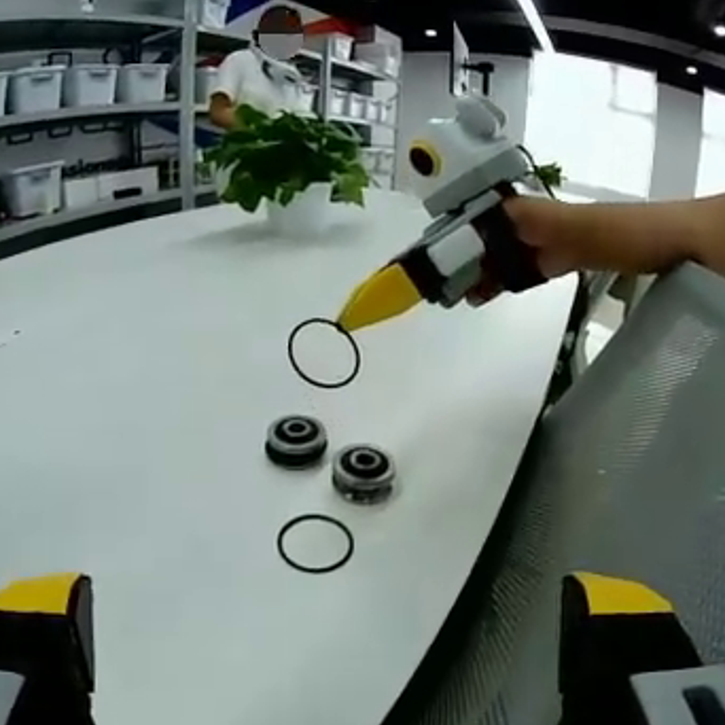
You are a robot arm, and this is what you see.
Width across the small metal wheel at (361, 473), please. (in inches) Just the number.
1.5
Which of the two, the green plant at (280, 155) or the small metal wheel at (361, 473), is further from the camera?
green plant
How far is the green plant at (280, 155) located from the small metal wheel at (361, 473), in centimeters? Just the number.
78.1
